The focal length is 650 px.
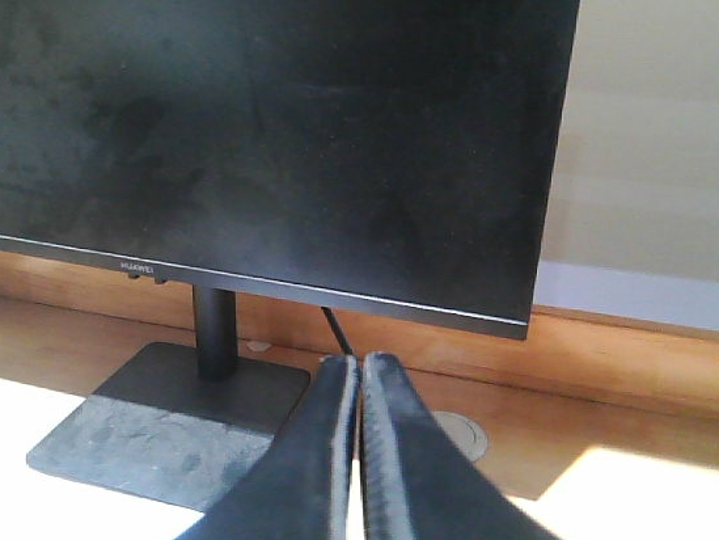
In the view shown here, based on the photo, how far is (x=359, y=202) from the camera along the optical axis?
0.402 metres

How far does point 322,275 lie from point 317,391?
1.074 feet

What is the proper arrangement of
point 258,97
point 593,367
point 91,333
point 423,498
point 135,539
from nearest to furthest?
1. point 423,498
2. point 258,97
3. point 135,539
4. point 593,367
5. point 91,333

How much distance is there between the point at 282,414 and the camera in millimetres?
563

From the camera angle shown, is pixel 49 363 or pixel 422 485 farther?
pixel 49 363

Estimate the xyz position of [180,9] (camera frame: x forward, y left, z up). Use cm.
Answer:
(38.7, 10.8, 15.7)

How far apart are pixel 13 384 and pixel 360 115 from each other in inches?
17.04

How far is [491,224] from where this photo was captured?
1.265ft

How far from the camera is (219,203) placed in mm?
429

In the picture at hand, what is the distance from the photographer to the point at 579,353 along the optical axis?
59.7 cm

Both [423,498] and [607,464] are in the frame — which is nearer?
[423,498]

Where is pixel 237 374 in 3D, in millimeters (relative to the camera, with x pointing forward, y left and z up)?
(610, 113, -98)

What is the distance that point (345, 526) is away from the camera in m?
0.070

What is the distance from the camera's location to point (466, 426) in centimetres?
56.9

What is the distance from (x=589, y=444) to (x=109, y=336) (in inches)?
18.78

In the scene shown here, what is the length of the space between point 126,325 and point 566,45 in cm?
53.7

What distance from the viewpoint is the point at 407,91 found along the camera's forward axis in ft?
1.213
